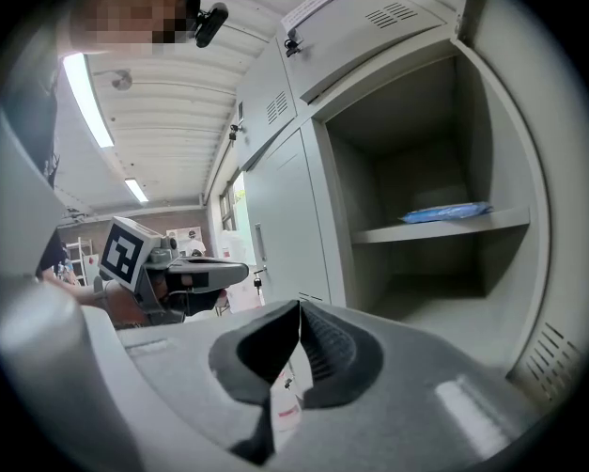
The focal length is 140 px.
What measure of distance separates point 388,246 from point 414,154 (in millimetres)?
341

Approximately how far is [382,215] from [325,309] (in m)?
0.491

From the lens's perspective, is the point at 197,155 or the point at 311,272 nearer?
the point at 311,272

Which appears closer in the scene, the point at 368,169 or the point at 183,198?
the point at 368,169

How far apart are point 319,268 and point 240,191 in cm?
281.1

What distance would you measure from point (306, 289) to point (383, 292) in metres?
0.293

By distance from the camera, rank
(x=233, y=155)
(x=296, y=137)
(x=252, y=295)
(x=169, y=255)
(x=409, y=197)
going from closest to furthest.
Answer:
(x=169, y=255)
(x=296, y=137)
(x=409, y=197)
(x=252, y=295)
(x=233, y=155)

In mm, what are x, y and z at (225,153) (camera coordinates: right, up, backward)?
(-1131, 1346, -2008)

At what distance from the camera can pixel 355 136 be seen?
30.5cm

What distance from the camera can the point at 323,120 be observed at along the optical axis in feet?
0.676

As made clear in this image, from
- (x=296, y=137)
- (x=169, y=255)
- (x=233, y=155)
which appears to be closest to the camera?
(x=169, y=255)

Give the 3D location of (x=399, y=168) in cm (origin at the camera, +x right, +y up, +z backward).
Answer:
(37.3, 23.8, -40.6)

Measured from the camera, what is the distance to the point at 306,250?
0.851 feet

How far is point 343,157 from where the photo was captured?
29.5 centimetres

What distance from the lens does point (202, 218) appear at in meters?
3.948

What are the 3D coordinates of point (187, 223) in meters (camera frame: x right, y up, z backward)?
(-3.254, 0.372, -3.729)

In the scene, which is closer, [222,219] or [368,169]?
[368,169]

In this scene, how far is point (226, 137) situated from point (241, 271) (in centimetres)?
227.3

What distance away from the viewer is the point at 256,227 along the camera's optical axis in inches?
15.82

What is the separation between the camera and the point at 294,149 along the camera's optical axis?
24.5cm

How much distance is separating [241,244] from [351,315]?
157.4 centimetres

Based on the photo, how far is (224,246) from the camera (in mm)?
1465

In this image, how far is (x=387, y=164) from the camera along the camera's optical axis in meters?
0.434
